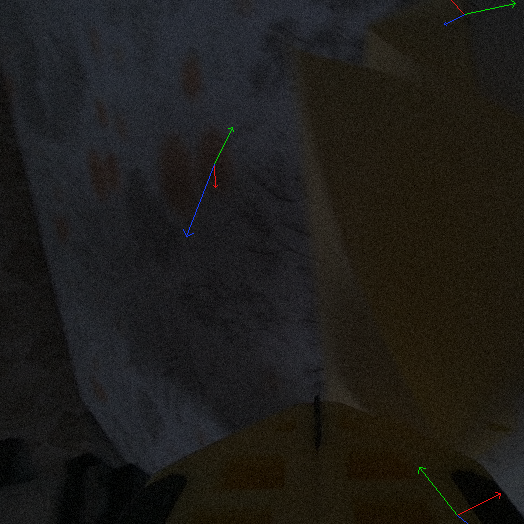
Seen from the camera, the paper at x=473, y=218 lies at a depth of 0.091 meters.
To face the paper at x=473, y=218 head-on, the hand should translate 0.033 meters to the right and 0.042 meters up.
